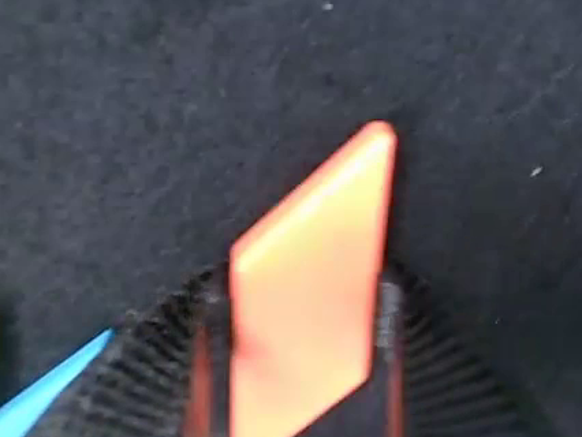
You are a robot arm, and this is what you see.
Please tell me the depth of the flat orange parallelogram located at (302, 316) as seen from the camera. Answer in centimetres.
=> 11.9 cm
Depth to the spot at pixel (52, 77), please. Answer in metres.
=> 0.111 m
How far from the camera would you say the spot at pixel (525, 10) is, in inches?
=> 4.1 in
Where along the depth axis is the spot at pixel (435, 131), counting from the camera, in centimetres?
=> 11.3 cm
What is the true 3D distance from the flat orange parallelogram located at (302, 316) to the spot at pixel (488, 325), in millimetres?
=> 40 mm
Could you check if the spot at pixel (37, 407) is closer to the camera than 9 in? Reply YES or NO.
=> YES
